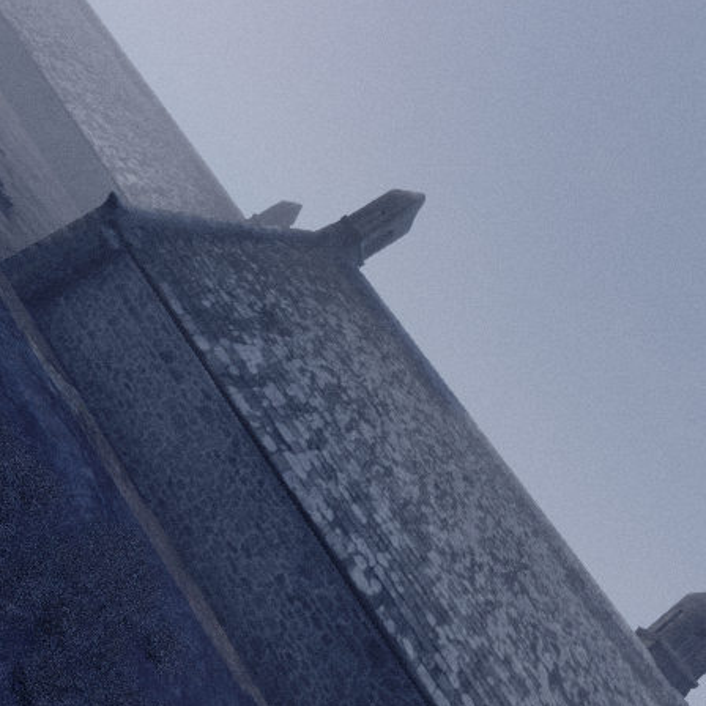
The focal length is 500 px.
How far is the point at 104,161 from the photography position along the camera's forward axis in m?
34.0

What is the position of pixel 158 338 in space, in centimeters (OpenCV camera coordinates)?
(-476, -31, 1279)

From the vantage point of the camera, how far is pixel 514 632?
1252cm

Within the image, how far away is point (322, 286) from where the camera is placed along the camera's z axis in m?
17.9

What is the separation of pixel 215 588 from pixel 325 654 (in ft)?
9.21

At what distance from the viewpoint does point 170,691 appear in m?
7.36

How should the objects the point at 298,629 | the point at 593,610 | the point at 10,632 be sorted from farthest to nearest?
the point at 593,610 > the point at 298,629 > the point at 10,632

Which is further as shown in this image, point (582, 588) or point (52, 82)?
point (52, 82)

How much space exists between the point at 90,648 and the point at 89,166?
113 ft

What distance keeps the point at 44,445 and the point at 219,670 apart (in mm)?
5239

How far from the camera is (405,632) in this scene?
10551 millimetres

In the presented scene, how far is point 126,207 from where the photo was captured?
13.8 metres

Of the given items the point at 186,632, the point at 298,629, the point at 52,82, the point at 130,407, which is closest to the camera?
the point at 186,632

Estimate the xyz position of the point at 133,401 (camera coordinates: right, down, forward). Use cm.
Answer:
(-522, 121, 1229)

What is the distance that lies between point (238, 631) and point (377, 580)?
318cm

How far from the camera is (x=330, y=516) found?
11.5 meters

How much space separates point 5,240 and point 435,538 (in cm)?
1450

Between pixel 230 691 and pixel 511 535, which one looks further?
pixel 511 535

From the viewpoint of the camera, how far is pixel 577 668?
43.3 ft

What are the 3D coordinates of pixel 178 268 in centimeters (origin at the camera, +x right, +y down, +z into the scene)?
(-460, -218, 1397)

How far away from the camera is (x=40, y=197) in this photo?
2402 cm

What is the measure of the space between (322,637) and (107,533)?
5236 millimetres
